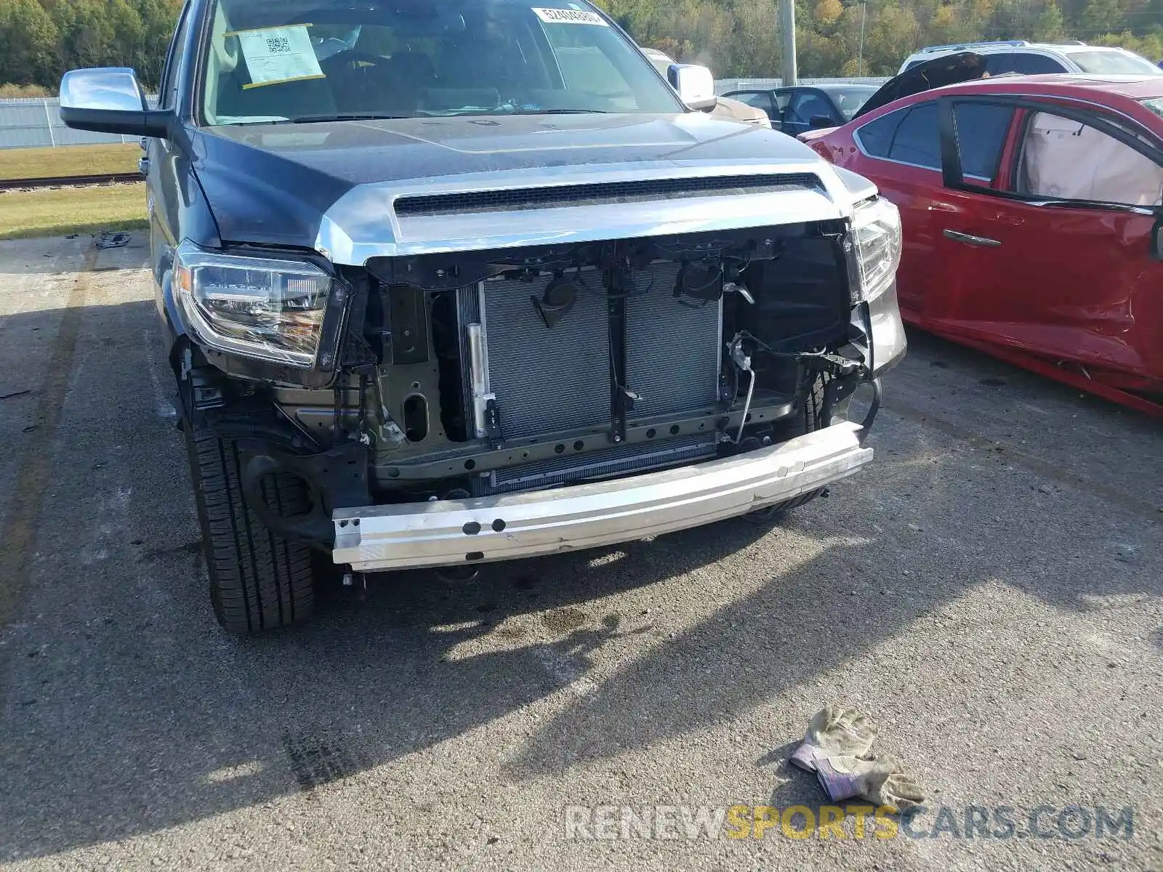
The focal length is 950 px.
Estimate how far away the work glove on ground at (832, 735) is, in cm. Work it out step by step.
Endpoints: (796, 748), (871, 747)
True size: about 19.6 cm
Size in the image = sqrt((871 - 796)^2 + (748 - 747)^2) = 75 px
Depth = focal length * true size / size in the image = 950 * 19.6 / 75 = 248.3 cm
